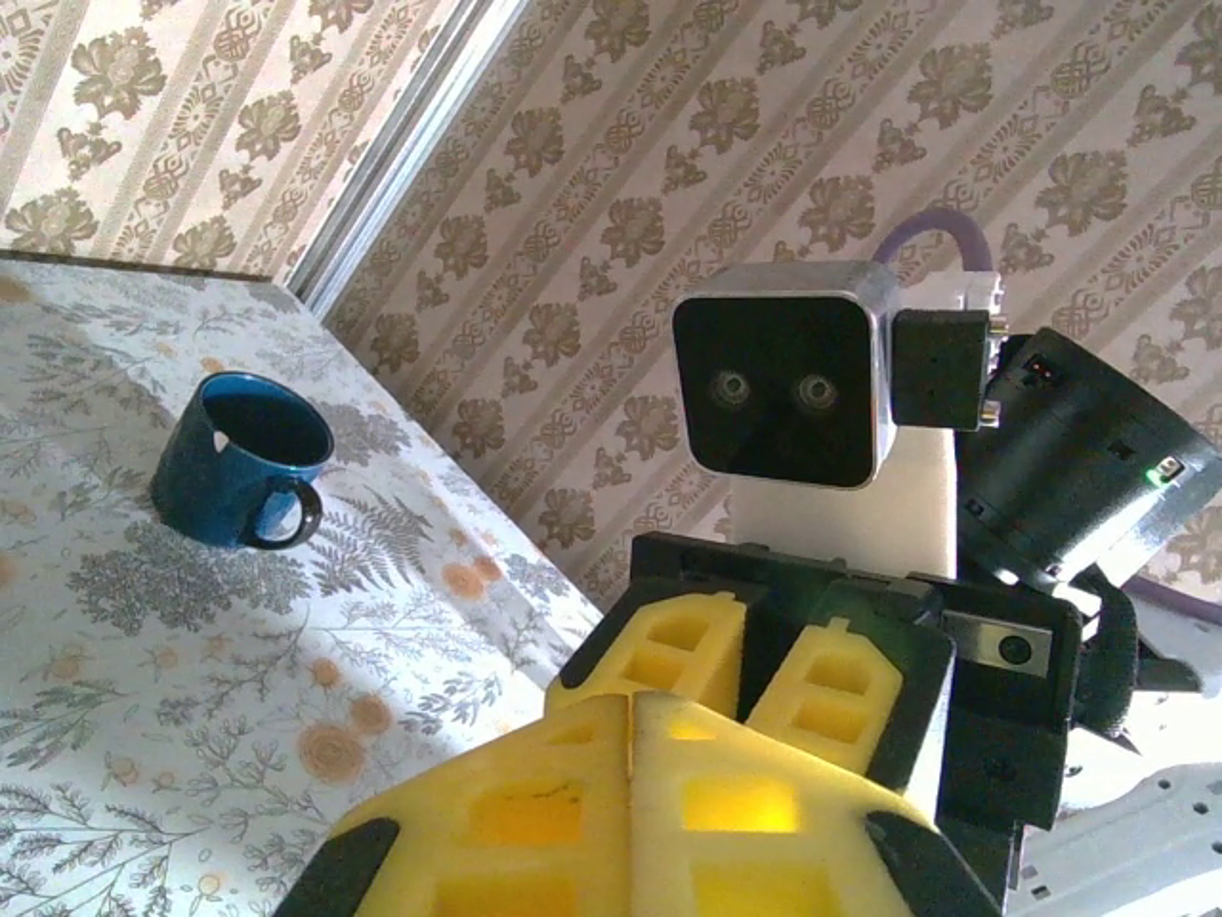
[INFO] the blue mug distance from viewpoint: 44.9 cm
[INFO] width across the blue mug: 8.9 cm
